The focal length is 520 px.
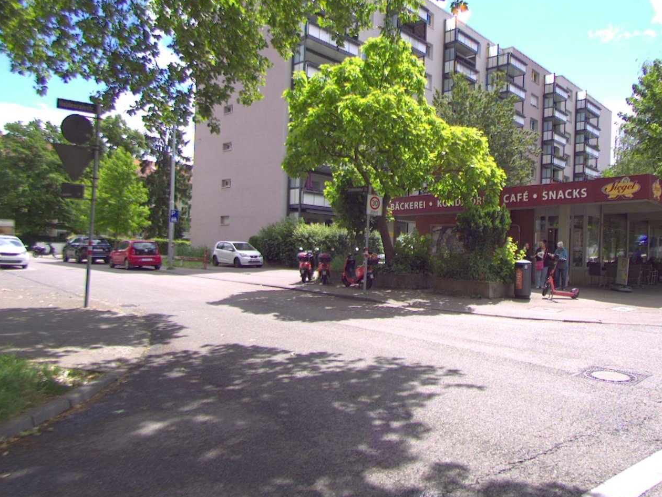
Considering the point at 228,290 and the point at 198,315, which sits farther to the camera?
the point at 228,290

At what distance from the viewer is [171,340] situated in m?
8.63

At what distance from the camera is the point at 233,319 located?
34.9ft

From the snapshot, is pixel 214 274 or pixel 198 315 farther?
pixel 214 274

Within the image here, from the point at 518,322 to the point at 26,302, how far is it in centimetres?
1059

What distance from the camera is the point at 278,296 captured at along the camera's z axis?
14.8 m

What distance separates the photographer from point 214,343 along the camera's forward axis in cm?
834

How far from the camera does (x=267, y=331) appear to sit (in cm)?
933

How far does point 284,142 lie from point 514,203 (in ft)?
28.0

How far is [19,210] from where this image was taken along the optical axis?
2572 inches

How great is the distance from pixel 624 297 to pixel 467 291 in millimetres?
4647

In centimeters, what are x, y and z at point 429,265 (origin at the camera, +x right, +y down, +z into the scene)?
(338, 55, 1756)

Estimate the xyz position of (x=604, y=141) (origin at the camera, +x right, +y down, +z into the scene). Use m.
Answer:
(40.55, -15.21, 73.97)

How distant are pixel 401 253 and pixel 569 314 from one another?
6.93 m

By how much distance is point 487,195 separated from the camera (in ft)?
57.2

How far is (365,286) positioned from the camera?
56.3ft

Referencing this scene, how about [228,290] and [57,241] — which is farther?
[57,241]

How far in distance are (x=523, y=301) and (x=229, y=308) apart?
7714 millimetres

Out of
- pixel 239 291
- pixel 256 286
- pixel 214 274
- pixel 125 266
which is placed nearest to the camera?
pixel 239 291

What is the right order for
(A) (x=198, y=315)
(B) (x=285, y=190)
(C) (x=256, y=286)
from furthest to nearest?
(B) (x=285, y=190)
(C) (x=256, y=286)
(A) (x=198, y=315)

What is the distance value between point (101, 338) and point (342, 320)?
4333 millimetres

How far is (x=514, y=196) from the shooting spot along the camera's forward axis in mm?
18740

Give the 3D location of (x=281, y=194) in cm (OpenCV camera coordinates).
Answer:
(-330, -352, 3600)
